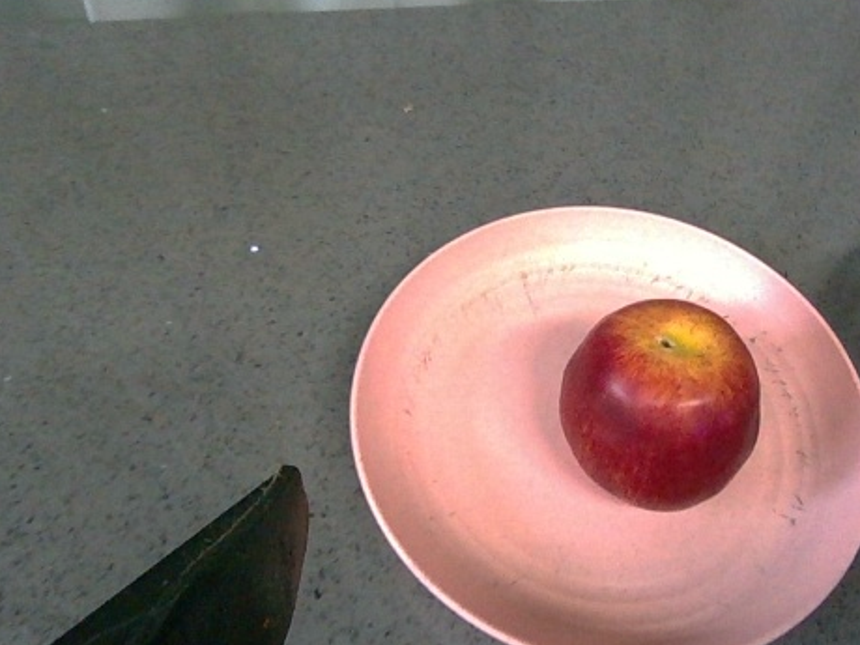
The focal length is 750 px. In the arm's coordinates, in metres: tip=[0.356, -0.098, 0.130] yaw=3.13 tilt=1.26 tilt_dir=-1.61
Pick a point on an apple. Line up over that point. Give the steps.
Apple: pixel (662, 402)
Going straight down, the gripper lands: below the picture
Gap right in the picture ≈ 0.051 m
Gap up in the picture ≈ 0.112 m
Picture right, in the arm's axes = (cos(yaw), sin(yaw)) = (cos(3.13), sin(3.13)) = (-1.000, 0.012)
Picture up, in the arm's axes = (-sin(yaw), cos(yaw)) = (-0.012, -1.000)
Move = gap right × picture right + gap up × picture up = 0.051 × (-1.000, 0.012) + 0.112 × (-0.012, -1.000) = (-0.052, -0.111) m
Target = tip + move = (0.356, -0.098) + (-0.052, -0.111) = (0.304, -0.209) m
Length of the move = √((-0.052)² + (-0.111)²) = 0.123 m
Lined up to begin with (within 0.02 m)? 0.123 ≥ 0.02, so no
